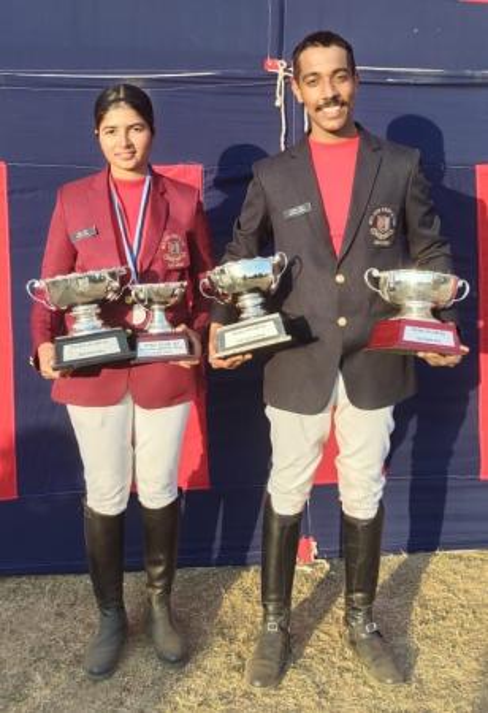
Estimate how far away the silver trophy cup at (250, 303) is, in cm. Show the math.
Edge pixels: (240, 259), (256, 351)
Physical size ≈ 25.2 cm
Size in the image = sqrt((256 - 240)^2 + (351 - 259)^2) = 93 px
Focal length ≈ 800 px
Distance from the camera = focal length * physical size / size in the image = 800 * 25.2 / 93 = 216.8 cm
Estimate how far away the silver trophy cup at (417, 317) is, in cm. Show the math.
Edge pixels: (365, 283), (468, 283)
Physical size ≈ 27.4 cm
Size in the image = 468 - 365 = 103 px
Distance from the camera = focal length * physical size / size in the image = 800 * 27.4 / 103 = 212.8 cm
